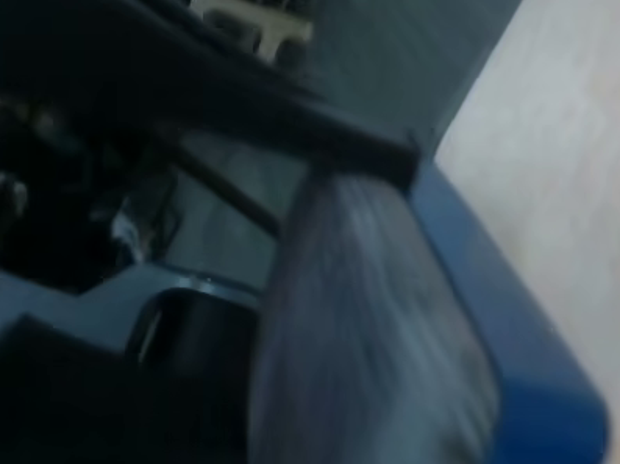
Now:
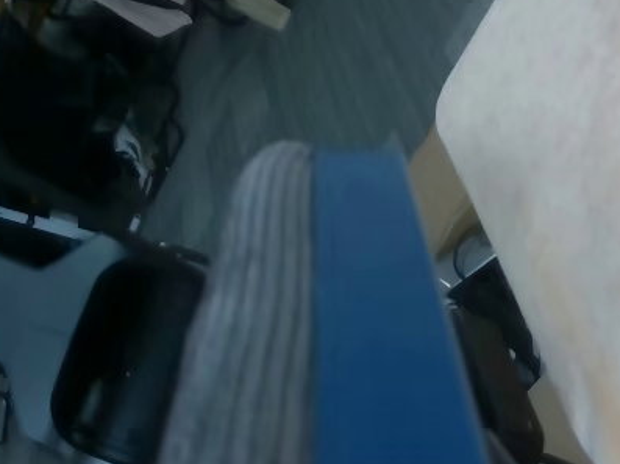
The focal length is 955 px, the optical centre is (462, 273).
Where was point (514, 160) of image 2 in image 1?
[506, 206]
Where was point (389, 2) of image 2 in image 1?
[381, 86]
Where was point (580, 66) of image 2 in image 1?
[563, 119]
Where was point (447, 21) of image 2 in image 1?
[437, 102]
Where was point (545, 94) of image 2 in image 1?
[533, 146]
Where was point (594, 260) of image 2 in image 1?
[582, 288]
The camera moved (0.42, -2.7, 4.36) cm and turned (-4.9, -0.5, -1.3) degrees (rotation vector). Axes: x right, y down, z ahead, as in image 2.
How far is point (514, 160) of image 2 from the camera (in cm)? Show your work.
Match in image 1: (506, 206)
Lens distortion: small
Corrected for the turn = (506, 206) rotated by (4.9, 0.5, 1.3) degrees = (517, 124)
Parallax in y = 124 - 160 = -36 px
Pixels from centre = 124 - 273 = -149 px
Depth = (focal length * move down - pixels from centre * move ahead) / parallax = (955 * (-2.7) - (-149) * 4.36) / (-36) = (-2578.5 - (-649.64)) / (-36) = -1928.86 / (-36) = 53.6 cm
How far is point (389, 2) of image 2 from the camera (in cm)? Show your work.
Match in image 1: (381, 86)
Lens distortion: small
Corrected for the turn = (381, 86) rotated by (4.9, 0.5, 1.3) degrees = (393, -2)
Parallax in x = 393 - 389 = 4 px, too small to triangulate
Depth by eye ~ 259.3 cm
